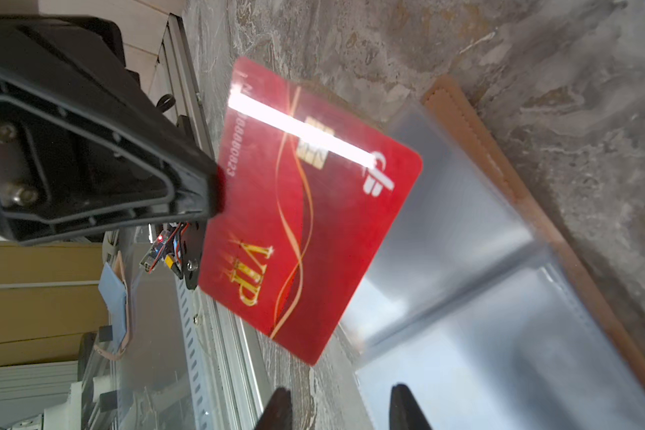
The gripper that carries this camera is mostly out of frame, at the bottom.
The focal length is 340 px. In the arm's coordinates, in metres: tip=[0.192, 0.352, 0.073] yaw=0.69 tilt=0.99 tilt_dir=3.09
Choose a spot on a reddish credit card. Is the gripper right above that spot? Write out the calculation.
Reddish credit card: at (318, 178)
Where the gripper would land: (440, 370)
Gap right in the image ≈ 0.004 m
Gap up in the image ≈ 0.059 m
Image right, in the arm's axes = (cos(yaw), sin(yaw)) = (cos(0.69), sin(0.69)) = (0.771, 0.637)
Image up, in the arm's axes = (-sin(yaw), cos(yaw)) = (-0.637, 0.771)
Move = gap right × image right + gap up × image up = 0.004 × (0.771, 0.637) + 0.059 × (-0.637, 0.771) = (-0.034, 0.048) m
New position = tip + move = (0.192, 0.352) + (-0.034, 0.048) = (0.158, 0.400) m
Distance to move = √((-0.034)² + 0.048²) = 0.059 m
Lined up (within 0.02 m)? 0.059 ≥ 0.02, so no
